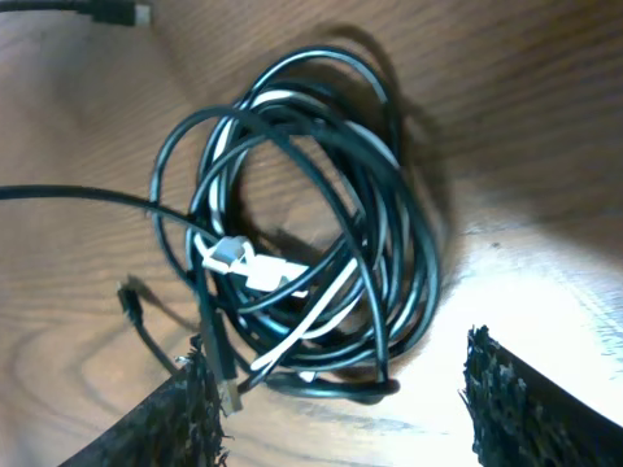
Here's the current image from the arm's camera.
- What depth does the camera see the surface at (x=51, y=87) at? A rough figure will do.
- The surface at (x=51, y=87) sits about 27 centimeters away.
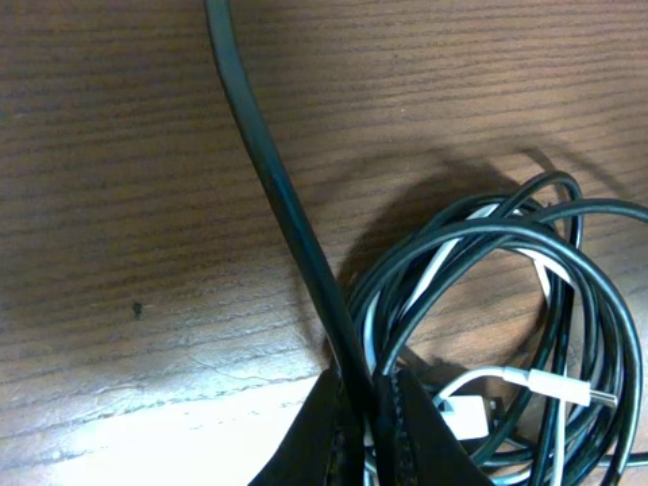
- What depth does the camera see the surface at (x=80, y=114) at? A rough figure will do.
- The surface at (x=80, y=114) sits about 12 centimeters away.
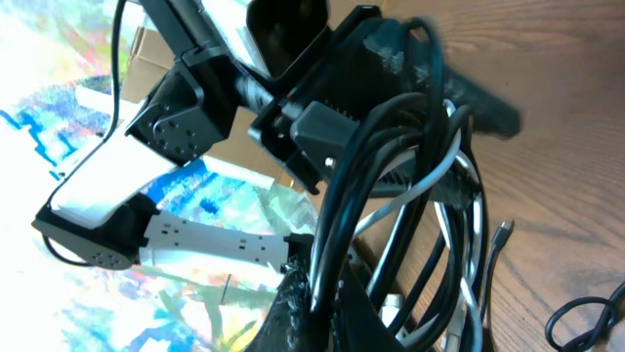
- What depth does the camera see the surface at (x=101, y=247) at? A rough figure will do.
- The surface at (x=101, y=247) sits about 36 centimeters away.
